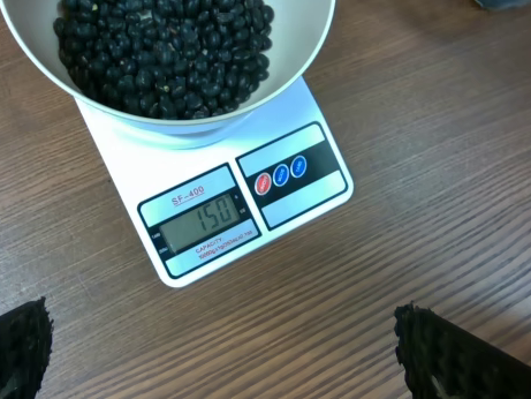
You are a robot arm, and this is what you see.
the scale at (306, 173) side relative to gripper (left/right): Right
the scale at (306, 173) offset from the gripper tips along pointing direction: 0.176 m
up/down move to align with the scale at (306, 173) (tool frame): Down 0.034 m
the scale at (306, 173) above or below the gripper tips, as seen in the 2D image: Above
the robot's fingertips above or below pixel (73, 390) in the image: Above
